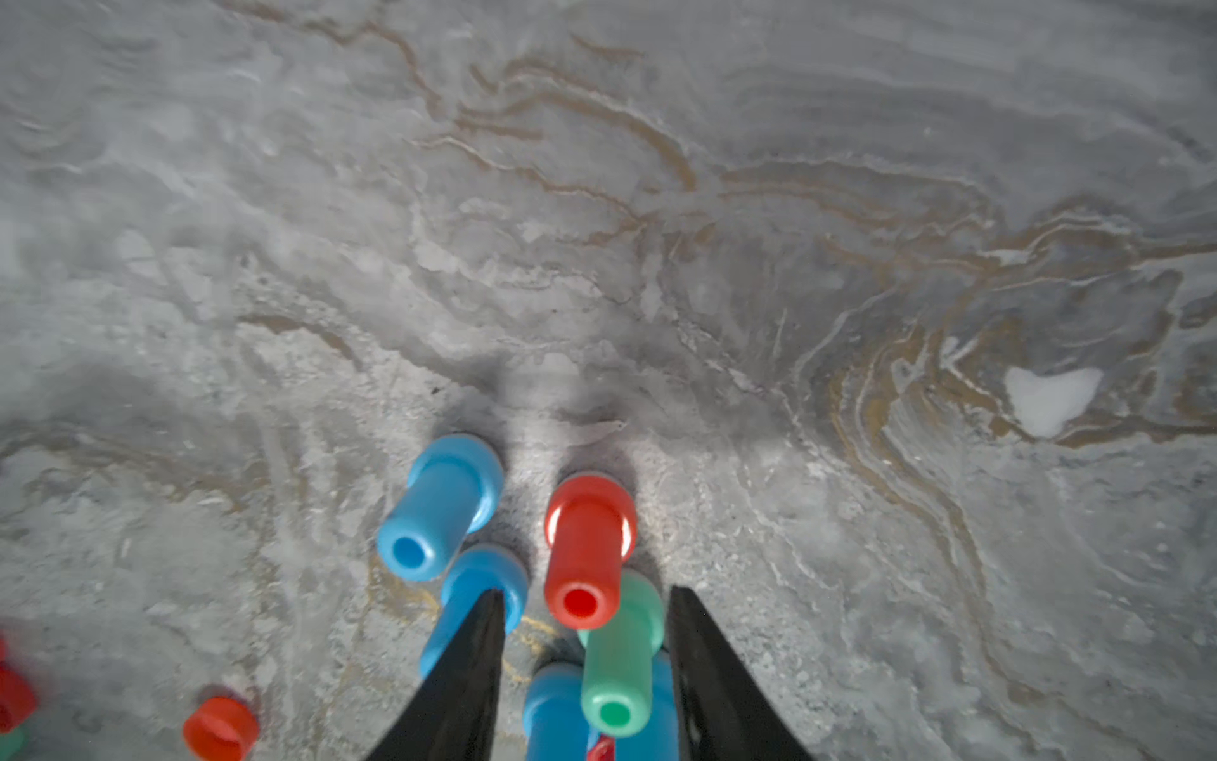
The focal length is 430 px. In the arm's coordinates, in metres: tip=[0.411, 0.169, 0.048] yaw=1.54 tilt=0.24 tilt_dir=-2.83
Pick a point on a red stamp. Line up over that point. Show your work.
Red stamp: pixel (584, 553)
Where the gripper would land: (593, 609)
Gap right in the picture: about -0.002 m
Gap up in the picture: about 0.011 m
Picture right, in the arm's axes = (cos(yaw), sin(yaw)) = (cos(1.54), sin(1.54)) = (0.031, 1.000)
Picture up, in the arm's axes = (-sin(yaw), cos(yaw)) = (-1.000, 0.031)
Move = gap right * picture right + gap up * picture up = -0.002 * (0.031, 1.000) + 0.011 * (-1.000, 0.031) = (-0.011, -0.002) m
Goal = tip + move = (0.411, 0.169) + (-0.011, -0.002) = (0.400, 0.167) m
Length of the move = sqrt((-0.011)^2 + (-0.002)^2) = 0.011 m
Lined up already (within 0.02 m)? 0.011 < 0.02, so yes
